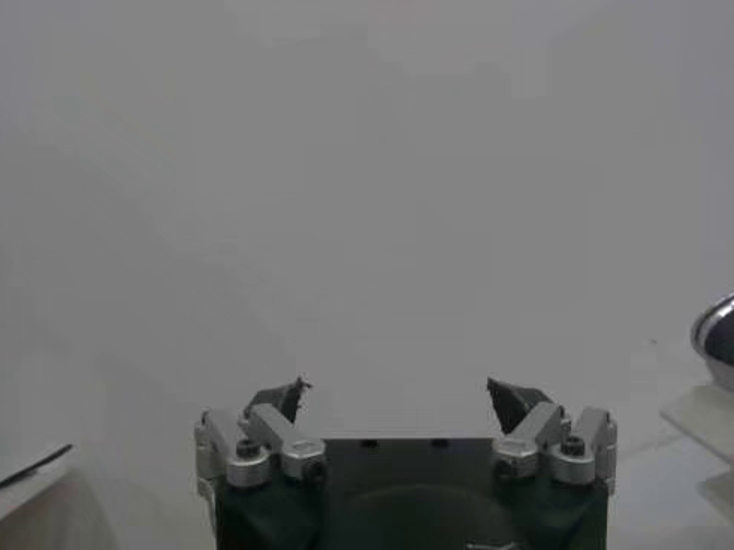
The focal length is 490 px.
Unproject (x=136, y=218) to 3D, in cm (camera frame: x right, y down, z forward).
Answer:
(-28.5, -6.9, 60.8)

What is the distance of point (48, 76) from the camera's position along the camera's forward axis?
59.4cm

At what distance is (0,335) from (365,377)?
465mm

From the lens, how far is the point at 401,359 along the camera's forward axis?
62.8 cm

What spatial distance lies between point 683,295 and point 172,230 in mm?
657

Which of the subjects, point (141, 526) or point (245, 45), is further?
point (141, 526)

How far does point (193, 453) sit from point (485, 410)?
0.38m

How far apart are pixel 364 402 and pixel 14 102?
1.862 ft

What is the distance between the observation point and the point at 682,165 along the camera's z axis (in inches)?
24.19

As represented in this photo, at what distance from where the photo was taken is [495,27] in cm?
59.5

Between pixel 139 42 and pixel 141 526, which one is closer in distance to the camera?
pixel 139 42

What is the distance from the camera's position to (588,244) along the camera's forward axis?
621 mm

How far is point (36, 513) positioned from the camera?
0.64m

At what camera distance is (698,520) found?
483mm

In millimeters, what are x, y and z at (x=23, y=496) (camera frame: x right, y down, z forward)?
(-397, 256, 563)

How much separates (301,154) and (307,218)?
7.9cm

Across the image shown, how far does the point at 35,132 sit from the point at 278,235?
32.2cm

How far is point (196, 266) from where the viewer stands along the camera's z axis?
614 mm

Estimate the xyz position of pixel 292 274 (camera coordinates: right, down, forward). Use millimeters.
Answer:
(-93, -1, 616)

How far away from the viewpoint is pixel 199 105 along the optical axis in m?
0.60
